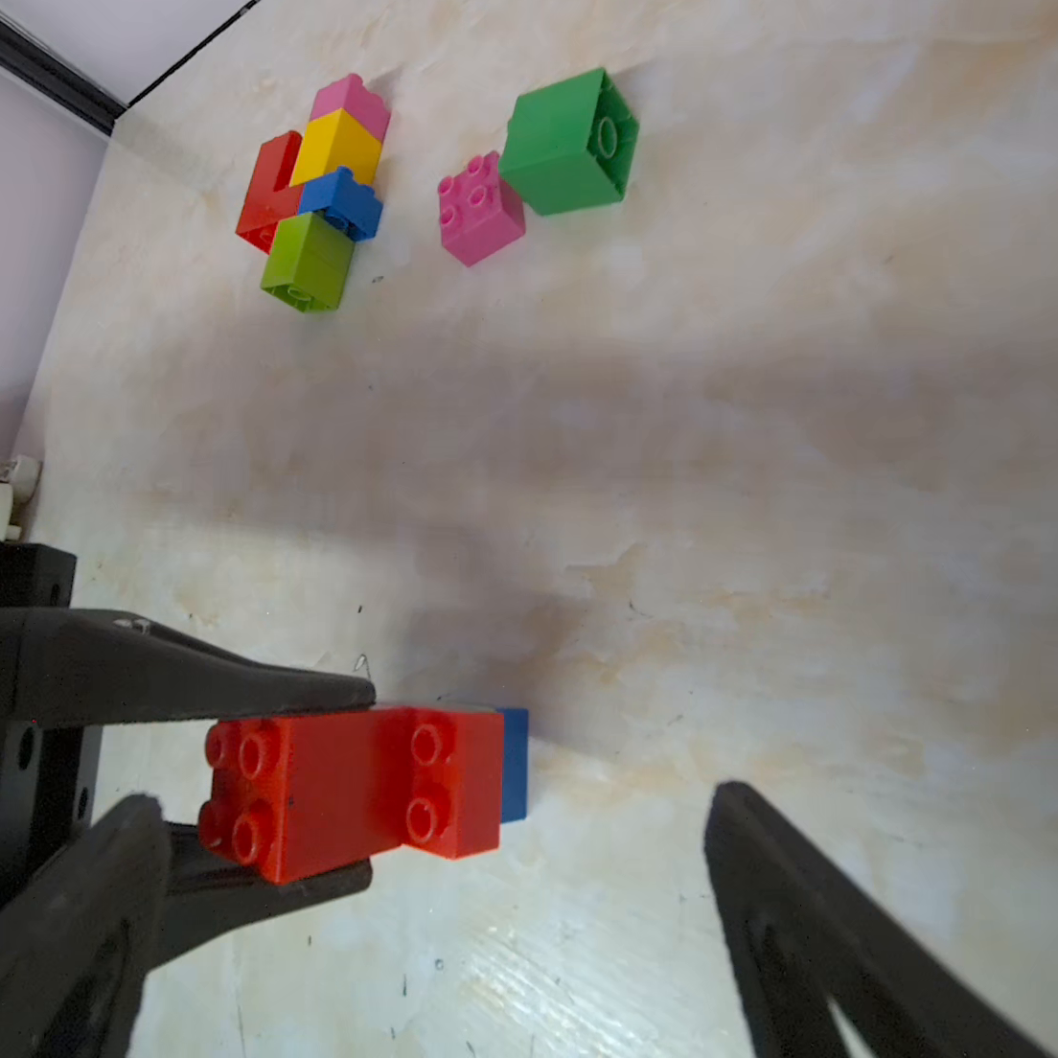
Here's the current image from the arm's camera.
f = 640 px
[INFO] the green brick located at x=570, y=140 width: 6 cm
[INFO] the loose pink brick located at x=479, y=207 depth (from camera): 27 cm
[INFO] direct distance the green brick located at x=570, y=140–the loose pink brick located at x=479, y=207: 5 cm
